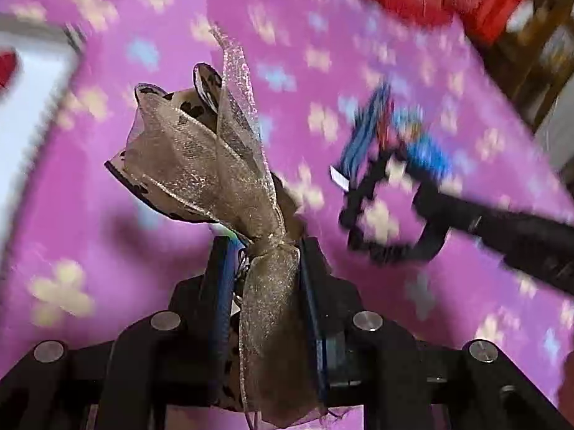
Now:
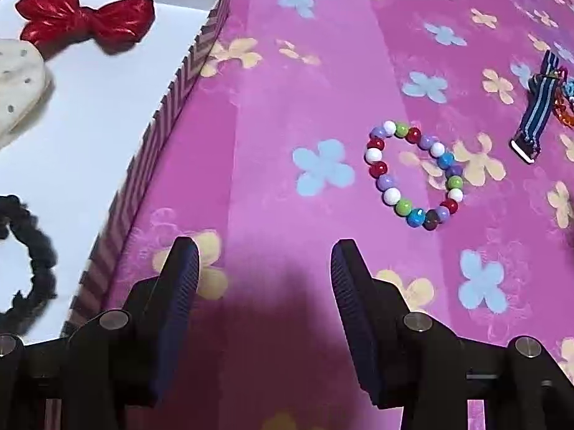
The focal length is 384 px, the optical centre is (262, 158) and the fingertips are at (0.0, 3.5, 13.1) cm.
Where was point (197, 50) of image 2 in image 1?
[51, 104]
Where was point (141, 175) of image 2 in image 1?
[11, 217]
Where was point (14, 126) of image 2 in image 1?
out of view
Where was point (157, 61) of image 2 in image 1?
[20, 115]
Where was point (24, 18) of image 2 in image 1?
out of view
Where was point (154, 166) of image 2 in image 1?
[21, 208]
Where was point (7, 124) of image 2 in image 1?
out of view
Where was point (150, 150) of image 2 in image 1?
[16, 196]
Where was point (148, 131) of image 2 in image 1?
[13, 180]
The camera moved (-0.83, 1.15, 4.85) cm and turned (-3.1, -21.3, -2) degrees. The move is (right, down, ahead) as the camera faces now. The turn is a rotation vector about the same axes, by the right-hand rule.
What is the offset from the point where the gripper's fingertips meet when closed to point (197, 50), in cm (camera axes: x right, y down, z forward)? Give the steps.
Same point in image 1: (51, 104)
Lens distortion: large, but it mostly cancels out here
Corrected for the turn = (51, 104) rotated by (3.1, 21.3, 2) degrees = (213, 86)
Parallax in y = 86 - 50 = 36 px
Pixels from centre = 86 - 158 = -72 px
Depth = (focal length * move down - pixels from centre * move ahead) / parallax = (384 * 1.15 - (-72) * 4.85) / 36 = (441.6 - (-349.2)) / 36 = 790.8 / 36 = 22.0 cm
Right of the camera ≈ -3.9 cm
Down from the camera ≈ -6.4 cm
From the fingertips = (right, down, depth) - fingertips = (-3.9, -6.4, 22.0) - (0.0, 3.5, 13.1) = (-3.9, -9.9, 8.9) cm
Between the fingers? no
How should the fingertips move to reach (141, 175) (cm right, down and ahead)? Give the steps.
Same point in image 1: (11, 217)
Lens distortion: too large to triangulate
Estimated depth ≈ 17.6 cm
Right of the camera ≈ -5.7 cm
Down from the camera ≈ 0.8 cm
From the fingertips = (right, down, depth) - fingertips = (-5.7, 0.8, 17.6) - (0.0, 3.5, 13.1) = (-5.7, -2.7, 4.5) cm
Between the fingers? no
